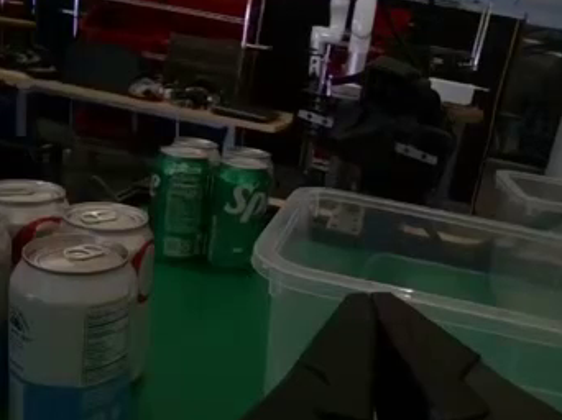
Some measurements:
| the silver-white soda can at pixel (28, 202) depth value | 14.2 inches |
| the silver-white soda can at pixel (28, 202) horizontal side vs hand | left |
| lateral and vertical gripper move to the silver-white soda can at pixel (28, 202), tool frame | 8.1 inches to the left, then 2.1 inches down |
